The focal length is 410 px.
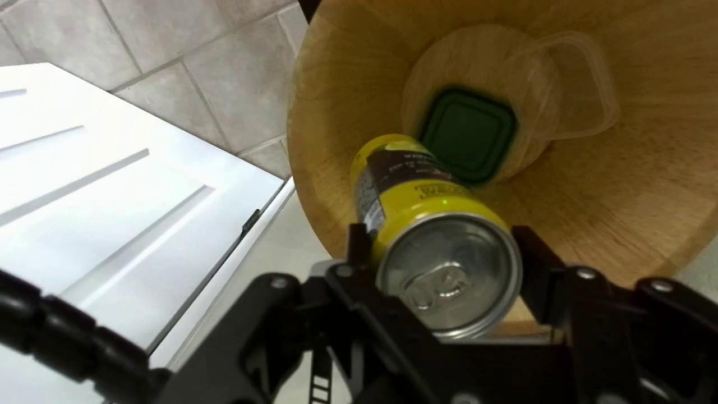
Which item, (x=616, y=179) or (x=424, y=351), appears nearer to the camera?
(x=424, y=351)

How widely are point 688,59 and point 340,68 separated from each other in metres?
0.232

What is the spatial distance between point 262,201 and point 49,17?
802 millimetres

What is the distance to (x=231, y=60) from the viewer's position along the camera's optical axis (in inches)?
44.61

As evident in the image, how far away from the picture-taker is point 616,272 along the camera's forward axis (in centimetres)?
32.0

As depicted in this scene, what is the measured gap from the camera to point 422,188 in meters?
0.163

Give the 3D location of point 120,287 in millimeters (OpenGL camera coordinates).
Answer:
(-395, -137, -677)

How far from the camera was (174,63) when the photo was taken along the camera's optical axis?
115.3 centimetres

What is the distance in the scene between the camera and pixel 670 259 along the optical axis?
29.8 centimetres

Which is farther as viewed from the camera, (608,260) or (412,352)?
(608,260)

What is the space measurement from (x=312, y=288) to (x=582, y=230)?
1.023 feet

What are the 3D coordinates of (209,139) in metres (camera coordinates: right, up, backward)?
(-0.451, 0.192, -1.223)

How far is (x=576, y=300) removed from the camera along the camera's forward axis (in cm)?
10.3

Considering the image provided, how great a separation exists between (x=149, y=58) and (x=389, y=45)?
1.072 meters

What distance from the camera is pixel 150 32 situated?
112.9cm

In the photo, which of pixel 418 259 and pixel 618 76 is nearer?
pixel 418 259

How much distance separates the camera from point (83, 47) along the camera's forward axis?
3.822ft

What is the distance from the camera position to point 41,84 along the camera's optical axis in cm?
108.9

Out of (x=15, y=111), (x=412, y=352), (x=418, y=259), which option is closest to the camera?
(x=412, y=352)

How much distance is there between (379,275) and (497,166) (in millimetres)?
300

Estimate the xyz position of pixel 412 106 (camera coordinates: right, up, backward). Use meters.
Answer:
(0.050, 0.096, -0.403)

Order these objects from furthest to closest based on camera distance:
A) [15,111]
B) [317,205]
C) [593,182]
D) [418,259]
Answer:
1. [15,111]
2. [593,182]
3. [317,205]
4. [418,259]

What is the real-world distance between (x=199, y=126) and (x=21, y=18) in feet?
1.841
